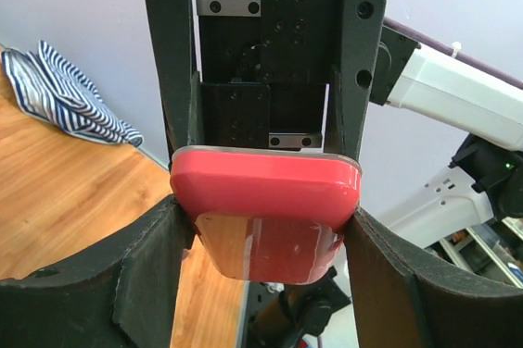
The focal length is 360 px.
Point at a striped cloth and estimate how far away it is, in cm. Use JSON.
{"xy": [54, 91], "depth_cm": 53.7}
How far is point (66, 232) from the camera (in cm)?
40.4
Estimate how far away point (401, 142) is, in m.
0.715
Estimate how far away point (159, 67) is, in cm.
17.2
